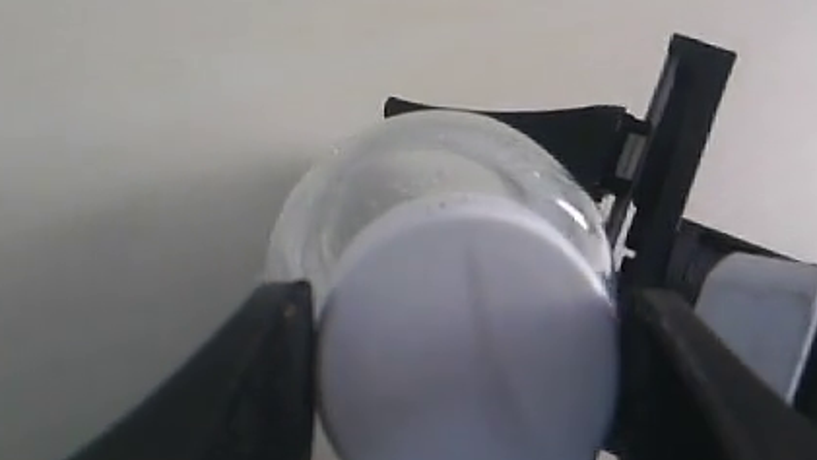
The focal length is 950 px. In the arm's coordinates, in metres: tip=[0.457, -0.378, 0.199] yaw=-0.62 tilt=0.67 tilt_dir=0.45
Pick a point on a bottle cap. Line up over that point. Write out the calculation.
Bottle cap: pixel (466, 361)
Spot straight below the gripper: (235, 333)
Gap right in the image ~ -0.008 m (as if seen from straight overhead; perspective puts the point's pixel right of the landing spot)
Gap up in the image ~ 0.001 m
Image right, in the arm's axes = (cos(yaw), sin(yaw)) = (cos(-0.62), sin(-0.62)) = (0.814, -0.581)
Image up, in the arm's axes = (-sin(yaw), cos(yaw)) = (0.581, 0.814)
Move = gap right * image right + gap up * image up = -0.008 * (0.814, -0.581) + 0.001 * (0.581, 0.814) = (-0.006, 0.005) m
New position = tip + move = (0.457, -0.378) + (-0.006, 0.005) = (0.451, -0.373) m
Distance to move = sqrt((-0.006)**2 + 0.005**2) = 0.008 m
Already lined up (within 0.02 m)? 0.008 < 0.02, so yes
